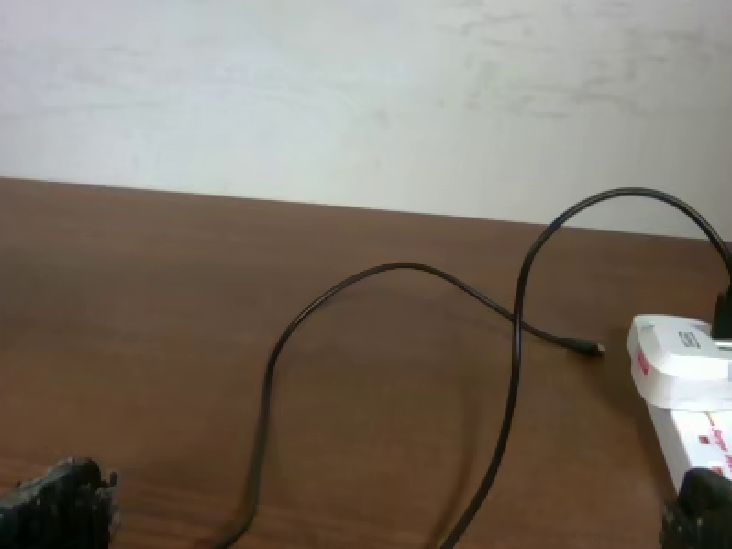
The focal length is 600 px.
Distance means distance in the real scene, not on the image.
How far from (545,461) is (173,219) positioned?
0.43m

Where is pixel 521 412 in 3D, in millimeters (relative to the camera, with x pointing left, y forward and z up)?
(-97, 366, -86)

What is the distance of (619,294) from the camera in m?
0.50

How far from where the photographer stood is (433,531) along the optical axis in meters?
0.29

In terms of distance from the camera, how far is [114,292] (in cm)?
47.9

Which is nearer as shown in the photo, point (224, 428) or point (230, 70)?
point (224, 428)

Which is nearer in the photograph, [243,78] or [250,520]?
[250,520]

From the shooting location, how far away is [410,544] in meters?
0.28

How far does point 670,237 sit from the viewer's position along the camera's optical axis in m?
0.60

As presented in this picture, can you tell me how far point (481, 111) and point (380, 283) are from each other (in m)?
0.20

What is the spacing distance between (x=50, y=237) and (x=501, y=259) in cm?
41.6

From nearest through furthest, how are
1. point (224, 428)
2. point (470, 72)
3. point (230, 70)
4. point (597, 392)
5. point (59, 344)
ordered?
point (224, 428) → point (597, 392) → point (59, 344) → point (470, 72) → point (230, 70)

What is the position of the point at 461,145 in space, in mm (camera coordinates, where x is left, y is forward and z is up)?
(-96, 591, 128)

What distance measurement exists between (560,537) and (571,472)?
46 mm

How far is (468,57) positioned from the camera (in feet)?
1.81

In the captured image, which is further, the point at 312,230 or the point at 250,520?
the point at 312,230

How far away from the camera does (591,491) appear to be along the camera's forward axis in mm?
312

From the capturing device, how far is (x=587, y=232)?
0.60 metres

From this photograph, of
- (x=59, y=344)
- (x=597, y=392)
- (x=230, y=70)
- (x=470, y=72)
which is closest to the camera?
(x=597, y=392)

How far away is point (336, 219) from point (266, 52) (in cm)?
17.4

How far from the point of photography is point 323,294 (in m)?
0.48

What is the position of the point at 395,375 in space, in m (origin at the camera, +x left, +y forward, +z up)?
(-0.020, 0.397, -0.067)

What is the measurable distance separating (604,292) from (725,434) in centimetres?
19.9
